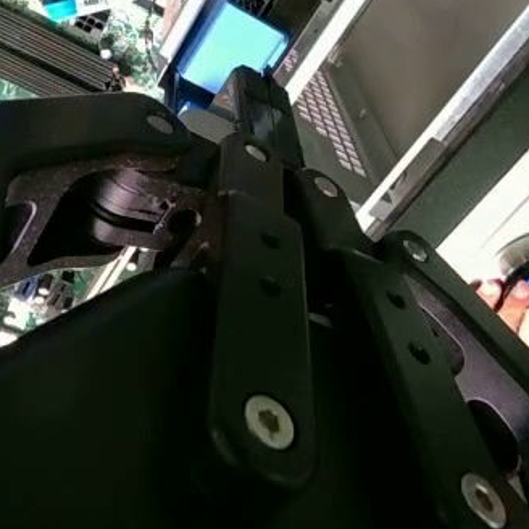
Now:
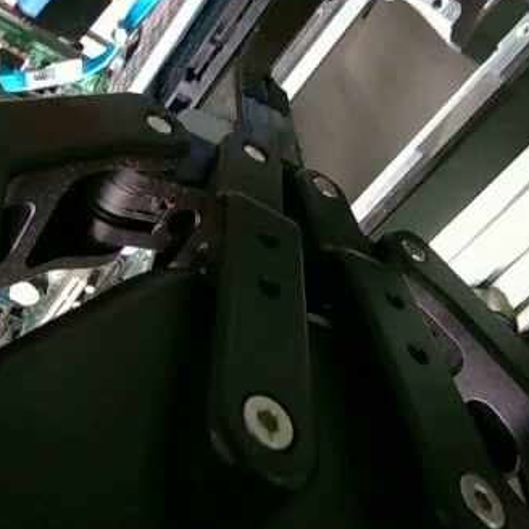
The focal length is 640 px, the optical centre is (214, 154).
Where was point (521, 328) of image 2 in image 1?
out of view
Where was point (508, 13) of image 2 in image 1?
out of view
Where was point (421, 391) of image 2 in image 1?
on the gripper
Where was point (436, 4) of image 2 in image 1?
out of view
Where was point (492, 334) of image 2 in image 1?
on the gripper
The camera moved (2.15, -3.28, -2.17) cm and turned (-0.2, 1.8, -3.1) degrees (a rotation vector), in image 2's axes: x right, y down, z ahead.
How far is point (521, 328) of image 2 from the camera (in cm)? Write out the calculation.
Same point in image 1: out of view, so can't triangulate
Depth ≈ 47.4 cm
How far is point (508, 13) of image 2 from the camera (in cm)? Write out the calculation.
Same point in image 1: out of view, so can't triangulate
Depth ≈ 17.1 cm
